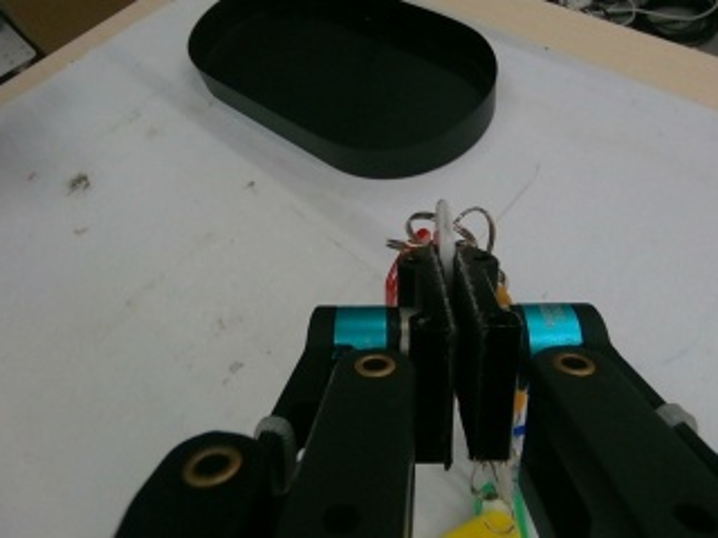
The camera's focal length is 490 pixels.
Q1. depth of the point at (108, 451)
A1. 28.7 centimetres.

Q2. Am I right that the point at (19, 397) is closer to the camera than the point at (19, 202), or not?
A2. Yes.

Q3. How far are the point at (241, 281) and the point at (19, 397) from each other?
A3. 15.4 centimetres.

Q4. How far does the camera sit from the point at (557, 110)?
A4. 35.0 centimetres.

Q5. Is it the case that the point at (68, 238) lies farther from the camera than the point at (241, 281)?
A5. Yes.

Q6. Depth estimate for the point at (39, 480), please.
A6. 28.8 centimetres.

Q7. How far is the point at (19, 202) to the point at (108, 451)?
A7. 25.1 centimetres.

